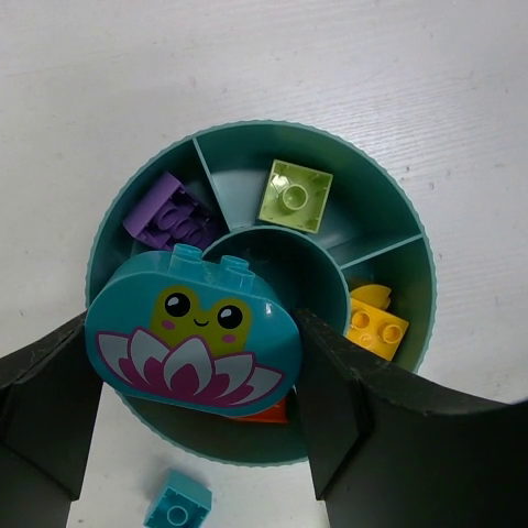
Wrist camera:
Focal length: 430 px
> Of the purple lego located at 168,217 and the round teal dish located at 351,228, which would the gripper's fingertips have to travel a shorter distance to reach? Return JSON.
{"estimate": "purple lego"}
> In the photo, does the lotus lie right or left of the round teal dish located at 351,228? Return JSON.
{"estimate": "left"}
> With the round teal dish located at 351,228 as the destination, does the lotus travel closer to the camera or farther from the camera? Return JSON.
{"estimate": "farther"}
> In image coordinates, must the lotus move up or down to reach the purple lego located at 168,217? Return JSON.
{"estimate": "up"}
